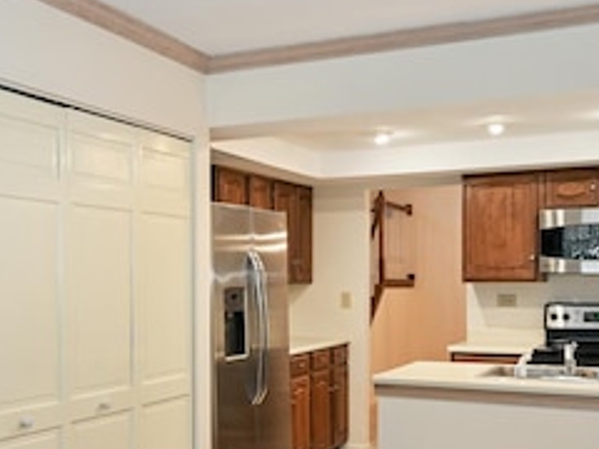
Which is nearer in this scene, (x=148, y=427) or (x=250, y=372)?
(x=148, y=427)

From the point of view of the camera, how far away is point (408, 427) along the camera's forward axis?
4173mm

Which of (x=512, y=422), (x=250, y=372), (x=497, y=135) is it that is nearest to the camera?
(x=512, y=422)

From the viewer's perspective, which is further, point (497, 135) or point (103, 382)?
point (497, 135)

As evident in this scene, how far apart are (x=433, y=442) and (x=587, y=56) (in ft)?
5.95

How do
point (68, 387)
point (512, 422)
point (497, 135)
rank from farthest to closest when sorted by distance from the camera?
point (497, 135), point (512, 422), point (68, 387)

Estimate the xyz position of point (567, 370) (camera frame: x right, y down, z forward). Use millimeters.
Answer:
(1297, 714, 4354)

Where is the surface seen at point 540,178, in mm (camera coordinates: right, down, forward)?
(1618, -298, 6157)

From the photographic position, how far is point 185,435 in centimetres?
416

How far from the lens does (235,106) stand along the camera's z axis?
427cm

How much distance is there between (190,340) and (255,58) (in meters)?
1.35

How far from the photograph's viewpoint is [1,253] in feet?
9.93

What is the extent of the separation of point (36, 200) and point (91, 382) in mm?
769

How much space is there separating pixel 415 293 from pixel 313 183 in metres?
2.05

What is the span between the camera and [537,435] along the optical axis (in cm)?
391

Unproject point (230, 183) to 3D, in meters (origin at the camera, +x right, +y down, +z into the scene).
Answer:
(-0.43, -0.24, 5.58)

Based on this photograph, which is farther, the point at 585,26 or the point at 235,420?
the point at 235,420

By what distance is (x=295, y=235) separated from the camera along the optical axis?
6634 millimetres

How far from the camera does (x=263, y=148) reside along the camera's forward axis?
5632 mm

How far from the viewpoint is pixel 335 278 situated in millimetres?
6980

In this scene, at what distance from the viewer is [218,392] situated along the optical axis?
14.7 feet

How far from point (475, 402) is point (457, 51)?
5.07ft

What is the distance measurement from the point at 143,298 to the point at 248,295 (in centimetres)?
105
